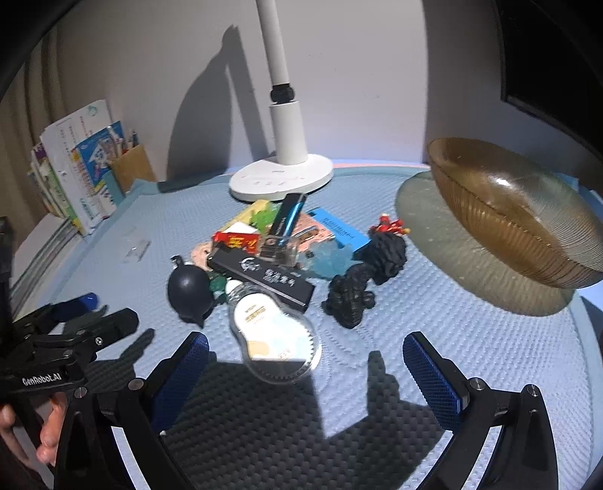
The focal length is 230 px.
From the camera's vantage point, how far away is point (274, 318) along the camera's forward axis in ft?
0.45

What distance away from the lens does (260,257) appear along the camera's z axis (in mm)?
176

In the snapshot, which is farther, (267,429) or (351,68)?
(351,68)

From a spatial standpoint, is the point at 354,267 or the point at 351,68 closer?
the point at 354,267

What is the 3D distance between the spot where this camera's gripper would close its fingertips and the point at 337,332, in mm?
33

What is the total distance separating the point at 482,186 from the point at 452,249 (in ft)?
0.49

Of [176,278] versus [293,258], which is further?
[293,258]

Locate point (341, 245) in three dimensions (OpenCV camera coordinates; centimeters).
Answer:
(3.3, -1.6, 19.7)

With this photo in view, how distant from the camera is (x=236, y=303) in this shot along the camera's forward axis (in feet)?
0.47

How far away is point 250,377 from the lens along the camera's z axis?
0.13m

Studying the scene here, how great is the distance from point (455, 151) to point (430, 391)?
30.8 cm

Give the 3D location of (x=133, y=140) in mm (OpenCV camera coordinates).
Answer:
(-393, -288, 372)

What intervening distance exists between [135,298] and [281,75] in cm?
34.4

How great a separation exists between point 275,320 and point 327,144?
1.153 ft

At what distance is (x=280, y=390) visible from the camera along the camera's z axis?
0.416 ft

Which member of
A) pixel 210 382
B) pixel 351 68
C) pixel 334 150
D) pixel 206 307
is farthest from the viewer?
pixel 334 150

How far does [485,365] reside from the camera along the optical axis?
10.9 cm

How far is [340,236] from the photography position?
20.4 centimetres

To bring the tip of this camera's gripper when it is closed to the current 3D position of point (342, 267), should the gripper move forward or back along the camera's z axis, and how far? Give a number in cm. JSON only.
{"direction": "forward", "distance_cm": 4.4}

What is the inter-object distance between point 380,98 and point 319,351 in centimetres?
38.5

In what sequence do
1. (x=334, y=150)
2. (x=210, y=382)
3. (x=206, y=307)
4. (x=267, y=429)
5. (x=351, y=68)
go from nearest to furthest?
(x=267, y=429) < (x=210, y=382) < (x=206, y=307) < (x=351, y=68) < (x=334, y=150)

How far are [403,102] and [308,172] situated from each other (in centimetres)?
21.4

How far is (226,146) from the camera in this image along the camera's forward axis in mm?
412

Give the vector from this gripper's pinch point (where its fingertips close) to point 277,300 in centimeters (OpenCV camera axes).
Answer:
(-1.7, -1.4, 1.4)

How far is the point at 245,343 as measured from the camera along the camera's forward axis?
0.13m

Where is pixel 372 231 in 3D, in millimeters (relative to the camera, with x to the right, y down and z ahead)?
(65, -31, 208)

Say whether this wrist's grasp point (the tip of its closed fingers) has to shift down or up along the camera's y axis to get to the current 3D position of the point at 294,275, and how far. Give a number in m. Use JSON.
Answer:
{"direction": "up", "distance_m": 0.028}
